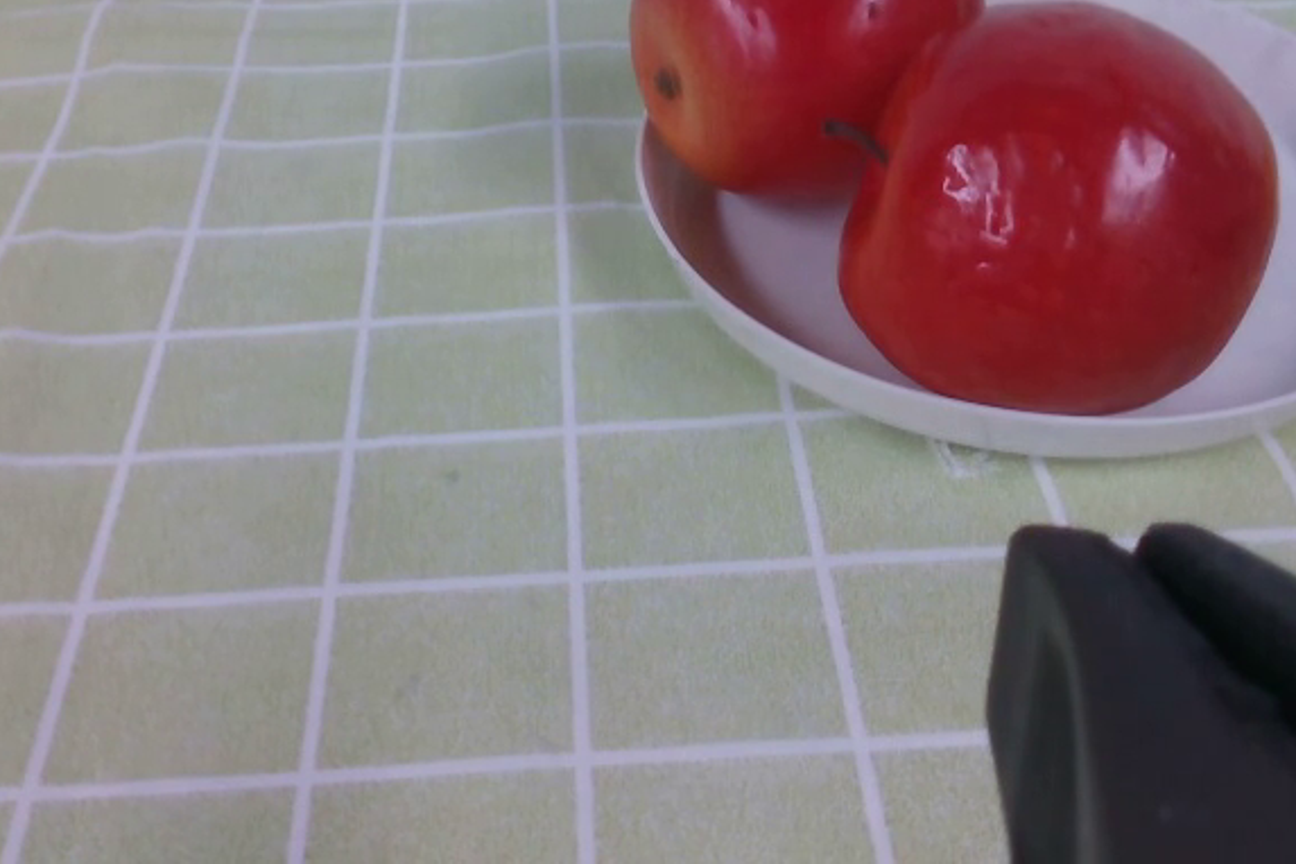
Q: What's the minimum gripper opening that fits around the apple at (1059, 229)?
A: About 2.9 inches
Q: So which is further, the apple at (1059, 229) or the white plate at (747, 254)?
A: The white plate
